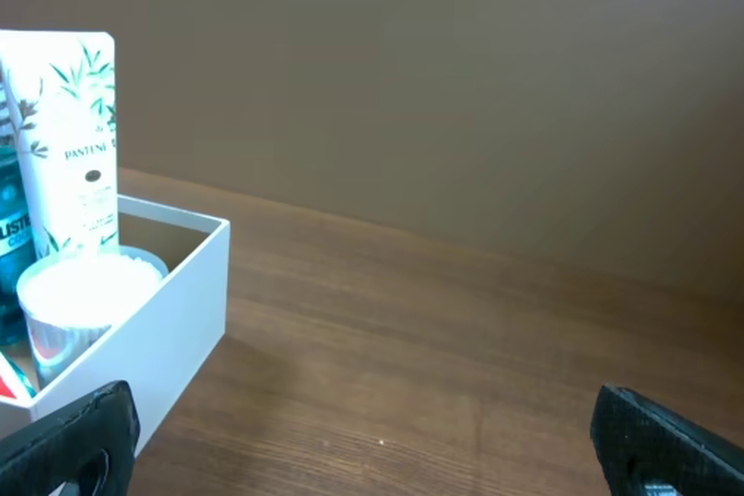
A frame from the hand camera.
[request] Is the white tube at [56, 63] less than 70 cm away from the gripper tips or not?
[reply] yes
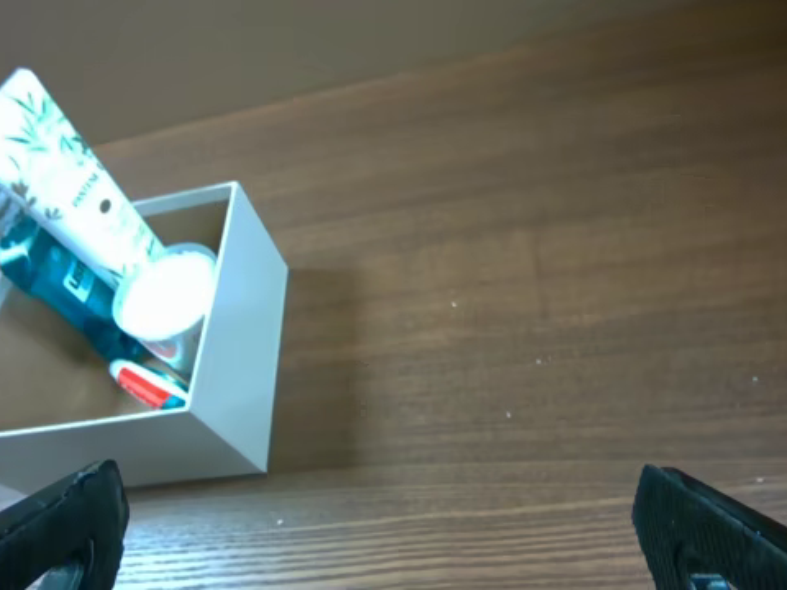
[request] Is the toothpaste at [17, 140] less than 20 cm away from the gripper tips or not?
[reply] no
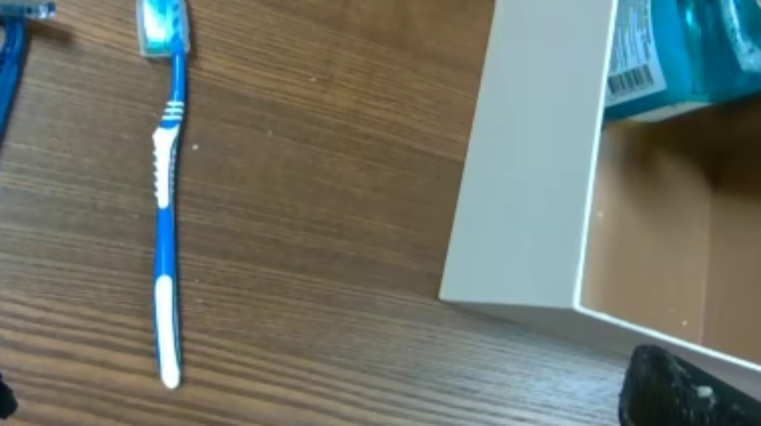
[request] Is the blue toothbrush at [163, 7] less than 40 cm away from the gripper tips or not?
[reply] yes
